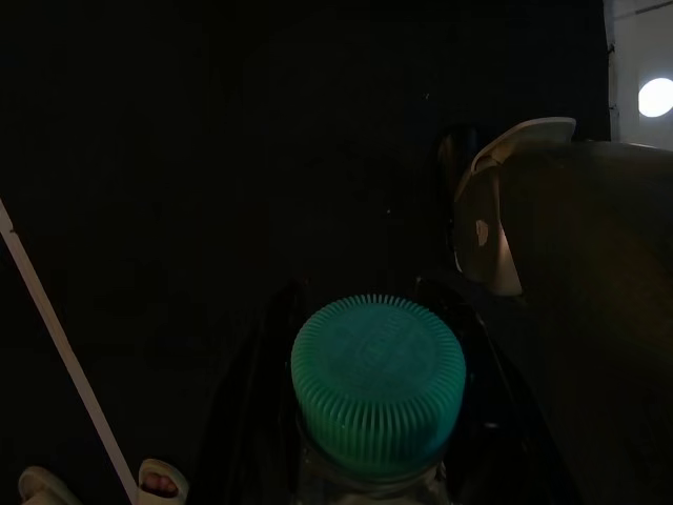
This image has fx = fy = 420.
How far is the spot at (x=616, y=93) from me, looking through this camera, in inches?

22.1

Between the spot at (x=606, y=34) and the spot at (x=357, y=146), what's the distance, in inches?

13.6

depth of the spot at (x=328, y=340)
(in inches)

2.8

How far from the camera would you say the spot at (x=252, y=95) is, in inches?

23.0

